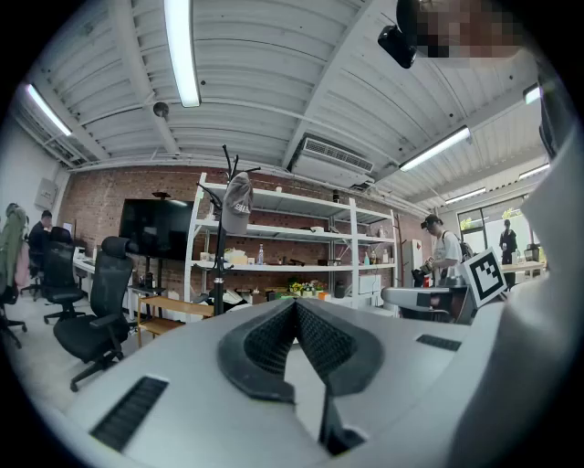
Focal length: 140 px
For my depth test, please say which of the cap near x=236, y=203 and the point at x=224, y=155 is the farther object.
The point at x=224, y=155.
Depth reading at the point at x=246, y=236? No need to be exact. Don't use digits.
Two hundred centimetres.
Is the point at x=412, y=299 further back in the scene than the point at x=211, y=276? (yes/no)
No.
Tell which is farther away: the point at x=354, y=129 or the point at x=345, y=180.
The point at x=345, y=180.
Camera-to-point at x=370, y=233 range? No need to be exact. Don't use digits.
Two hundred eighty-two centimetres.
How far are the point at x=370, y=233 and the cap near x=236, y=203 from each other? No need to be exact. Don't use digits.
Three hundred centimetres.
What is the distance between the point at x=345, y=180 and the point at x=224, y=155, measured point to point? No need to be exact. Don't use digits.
Two hundred thirty-four centimetres.
